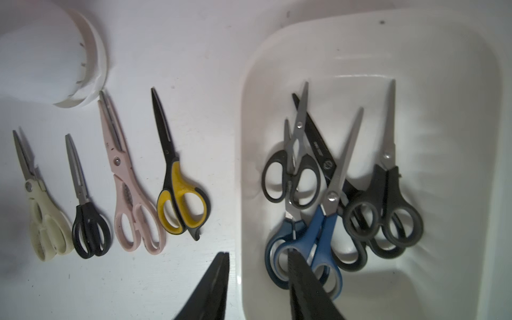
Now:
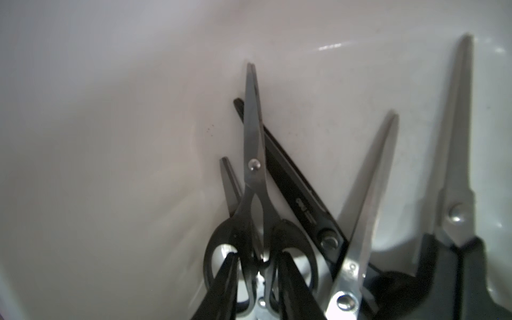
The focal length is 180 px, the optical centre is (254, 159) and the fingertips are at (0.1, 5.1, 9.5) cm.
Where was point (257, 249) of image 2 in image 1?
[294, 164]
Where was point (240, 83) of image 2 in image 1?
[298, 88]
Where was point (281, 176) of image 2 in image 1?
[309, 131]
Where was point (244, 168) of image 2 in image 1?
[294, 126]
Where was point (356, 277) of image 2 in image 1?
[339, 183]
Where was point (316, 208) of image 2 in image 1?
[323, 148]
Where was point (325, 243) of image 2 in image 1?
[325, 164]
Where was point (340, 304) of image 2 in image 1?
[331, 196]
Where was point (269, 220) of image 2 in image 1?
[302, 150]
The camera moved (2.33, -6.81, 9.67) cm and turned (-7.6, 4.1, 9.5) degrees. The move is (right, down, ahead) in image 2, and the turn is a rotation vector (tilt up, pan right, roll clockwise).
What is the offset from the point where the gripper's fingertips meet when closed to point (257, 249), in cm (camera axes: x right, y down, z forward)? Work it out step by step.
In image 1: (294, 164)
Lens distortion: small
With the camera's turn undone = (294, 164) rotated by (7.6, -4.1, -9.5) degrees = (279, 135)
Parallax in y = 135 − 249 = -114 px
Pixels from centre = 135 − 159 = -24 px
Depth = (focal length × move down − pixels from centre × move ahead) / parallax = (180 × (-6.81) − (-24) × 9.67) / (-114) = (-1225.8 − (-232.08)) / (-114) = -993.72 / (-114) = 8.7 cm
Right of the camera ≈ 0.2 cm
Down from the camera ≈ 4.1 cm
From the fingertips = (right, down, depth) − fingertips = (0.2, 4.1, 8.7) − (0.1, 5.1, 9.5) = (0.1, -1.0, -0.8) cm
Between the fingers? maybe
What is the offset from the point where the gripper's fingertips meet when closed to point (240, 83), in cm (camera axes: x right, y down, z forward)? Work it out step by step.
In image 1: (298, 88)
Lens distortion: small
With the camera's turn undone = (298, 88) rotated by (7.6, -4.1, -9.5) degrees = (272, 54)
Parallax in x = 272 − 240 = 32 px
Pixels from centre = 272 − 254 = 18 px
Depth = (focal length × move right − pixels from centre × move ahead) / parallax = (180 × 2.33 − 18 × 9.67) / 32 = (419.4 − 174.06) / 32 = 245.34 / 32 = 7.7 cm
Right of the camera ≈ -0.6 cm
Down from the camera ≈ -3.0 cm
From the fingertips = (right, down, depth) − fingertips = (-0.6, -3.0, 7.7) − (0.1, 5.1, 9.5) = (-0.7, -8.1, -1.8) cm
Between the fingers? no
